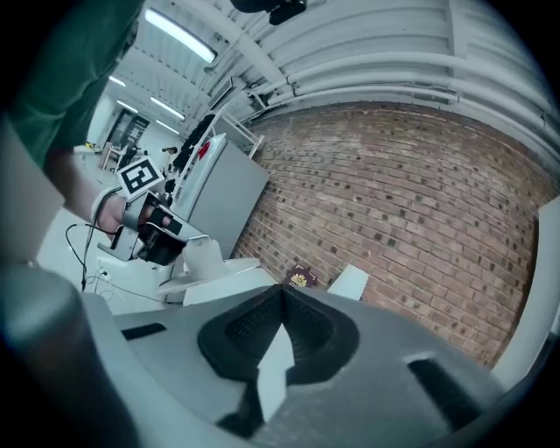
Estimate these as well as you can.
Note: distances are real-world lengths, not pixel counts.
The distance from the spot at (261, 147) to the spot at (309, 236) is 1.387 m.
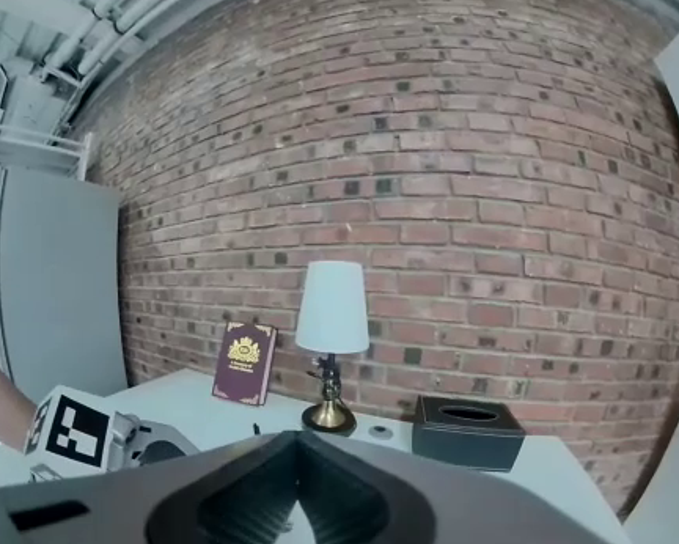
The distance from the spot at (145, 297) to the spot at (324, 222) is 0.825 m.
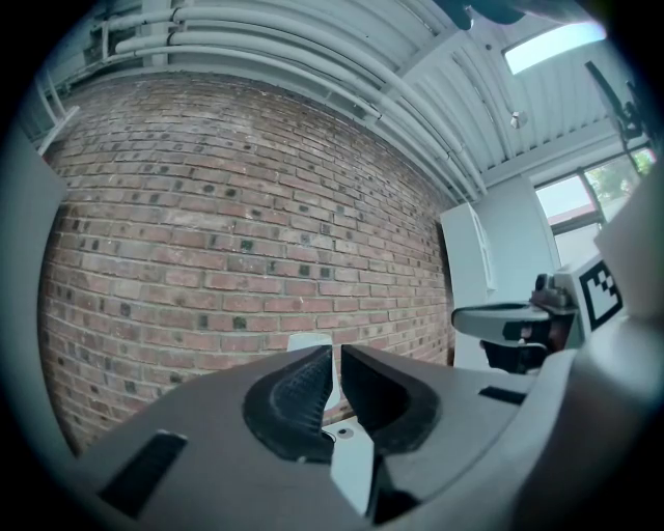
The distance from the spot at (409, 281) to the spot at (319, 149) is 0.855 m.
